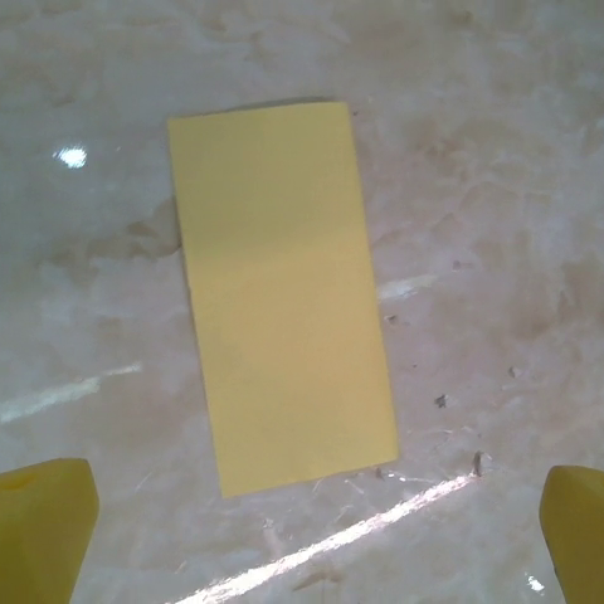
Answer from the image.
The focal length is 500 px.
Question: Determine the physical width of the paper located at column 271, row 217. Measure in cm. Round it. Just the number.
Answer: 10

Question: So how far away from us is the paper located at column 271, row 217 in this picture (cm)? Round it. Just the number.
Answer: 26

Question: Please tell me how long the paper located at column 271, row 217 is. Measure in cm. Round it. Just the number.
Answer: 19

